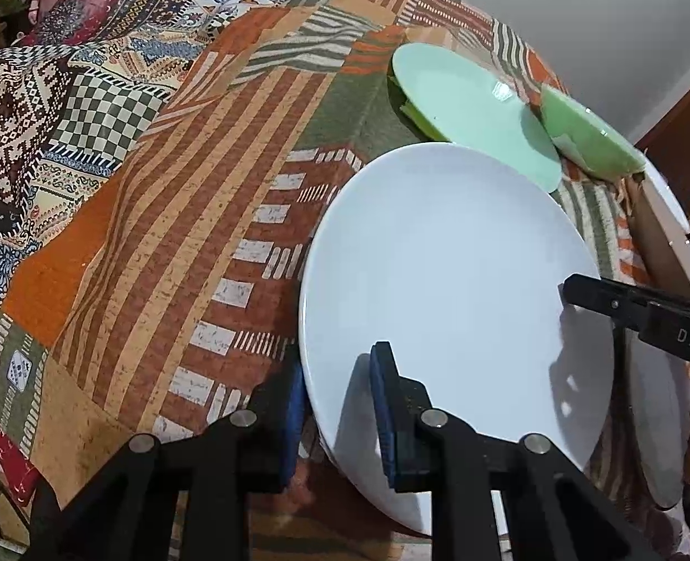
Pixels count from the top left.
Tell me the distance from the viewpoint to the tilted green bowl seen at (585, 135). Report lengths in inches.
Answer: It's about 9.2in away.
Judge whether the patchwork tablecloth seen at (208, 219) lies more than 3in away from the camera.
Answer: yes
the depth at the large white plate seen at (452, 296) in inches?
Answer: The camera is 5.9in from the large white plate seen at (452, 296).
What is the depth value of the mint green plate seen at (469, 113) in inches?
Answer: Roughly 10.3in from the viewpoint.
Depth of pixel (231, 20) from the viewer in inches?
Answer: The camera is 15.8in from pixel (231, 20).
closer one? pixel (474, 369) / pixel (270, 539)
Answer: Pixel (270, 539) is nearer.
